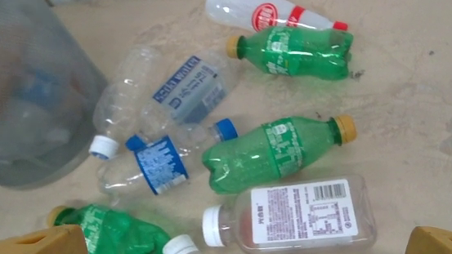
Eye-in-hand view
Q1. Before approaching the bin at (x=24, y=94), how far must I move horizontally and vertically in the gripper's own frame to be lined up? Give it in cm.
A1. left by 23.4 centimeters, then down by 5.0 centimeters

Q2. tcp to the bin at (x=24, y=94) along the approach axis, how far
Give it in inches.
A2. 9.6 inches

